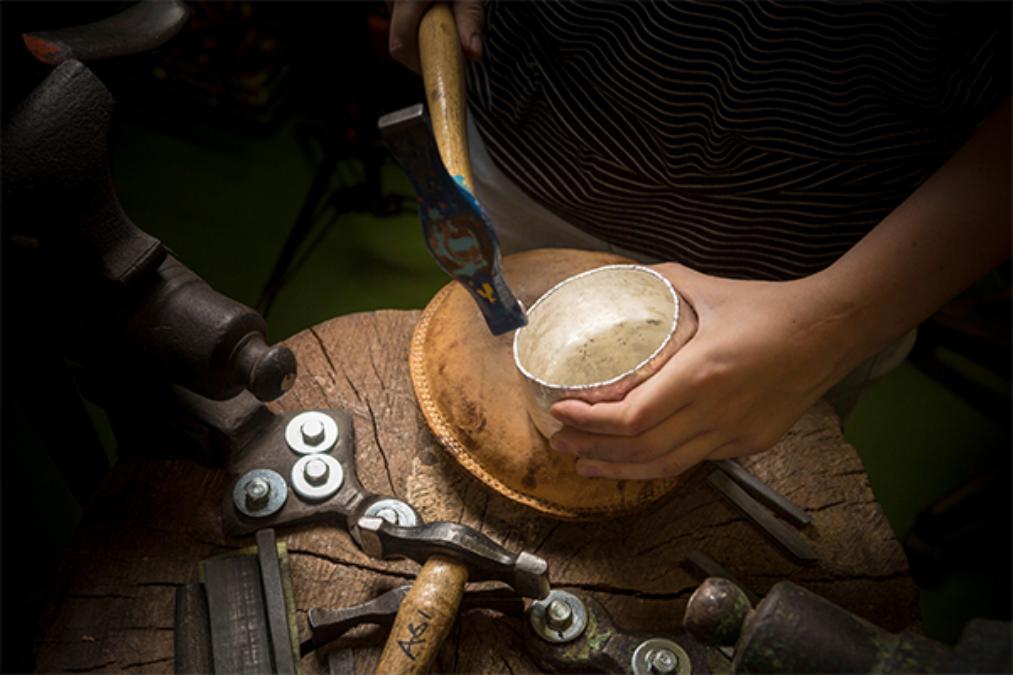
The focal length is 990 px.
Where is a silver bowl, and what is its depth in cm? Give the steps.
Location: (598, 338)
Endpoints: (525, 383), (674, 291)
Size in the image = √((674 − 525)² + (383 − 291)²) = 175 px
Physical size ≈ 8.9 cm
Depth = focal length × physical size / size in the image = 990 × 8.9 / 175 = 50.3 cm
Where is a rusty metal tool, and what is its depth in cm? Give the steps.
Location: (763, 518)
Endpoints: (711, 473), (814, 561)
Size in the image = √((814 − 711)² + (561 − 473)²) = 135 px
Physical size ≈ 7.2 cm
Depth = focal length × physical size / size in the image = 990 × 7.2 / 135 = 52.8 cm
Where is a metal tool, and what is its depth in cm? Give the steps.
Location: (389, 610)
Endpoints: (309, 626), (522, 596)
Size in the image = √((522 − 309)² + (626 − 596)²) = 215 px
Physical size ≈ 10.4 cm
Depth = focal length × physical size / size in the image = 990 × 10.4 / 215 = 47.9 cm
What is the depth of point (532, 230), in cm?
63.8
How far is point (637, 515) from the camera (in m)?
0.535
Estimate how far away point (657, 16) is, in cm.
48.8
